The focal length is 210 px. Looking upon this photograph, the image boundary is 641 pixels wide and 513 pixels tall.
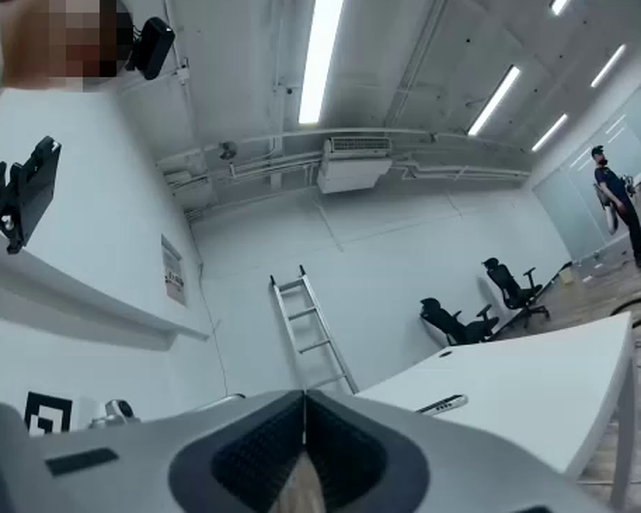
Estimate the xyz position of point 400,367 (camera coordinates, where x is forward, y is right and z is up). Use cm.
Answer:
(226.9, 98.9, -131.3)

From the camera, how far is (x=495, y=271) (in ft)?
9.68

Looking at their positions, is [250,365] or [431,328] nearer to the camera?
[250,365]

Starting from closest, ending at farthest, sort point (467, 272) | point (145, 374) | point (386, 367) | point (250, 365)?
1. point (145, 374)
2. point (250, 365)
3. point (386, 367)
4. point (467, 272)

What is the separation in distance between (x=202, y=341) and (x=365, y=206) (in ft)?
9.49

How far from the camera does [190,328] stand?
147.7cm

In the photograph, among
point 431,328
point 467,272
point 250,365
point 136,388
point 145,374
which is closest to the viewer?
point 136,388

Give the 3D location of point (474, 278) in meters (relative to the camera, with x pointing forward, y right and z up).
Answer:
(3.193, 2.615, -0.300)

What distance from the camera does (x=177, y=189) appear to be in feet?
6.92

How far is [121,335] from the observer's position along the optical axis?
79.2cm

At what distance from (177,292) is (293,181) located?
2241mm

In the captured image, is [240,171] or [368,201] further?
[368,201]

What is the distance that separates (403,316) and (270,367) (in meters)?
1.77

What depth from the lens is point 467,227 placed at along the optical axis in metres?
3.71

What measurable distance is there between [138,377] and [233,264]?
1.75m

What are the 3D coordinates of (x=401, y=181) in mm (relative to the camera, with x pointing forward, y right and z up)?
(3842, 1521, 1419)

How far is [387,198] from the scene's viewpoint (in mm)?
3524

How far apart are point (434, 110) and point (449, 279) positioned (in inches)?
112.50

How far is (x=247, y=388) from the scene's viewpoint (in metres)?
1.81

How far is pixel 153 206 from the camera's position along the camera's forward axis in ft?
4.80

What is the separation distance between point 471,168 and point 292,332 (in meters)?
4.39

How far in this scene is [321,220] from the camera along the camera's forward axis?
299.4 cm

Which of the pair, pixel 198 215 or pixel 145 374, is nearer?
pixel 145 374
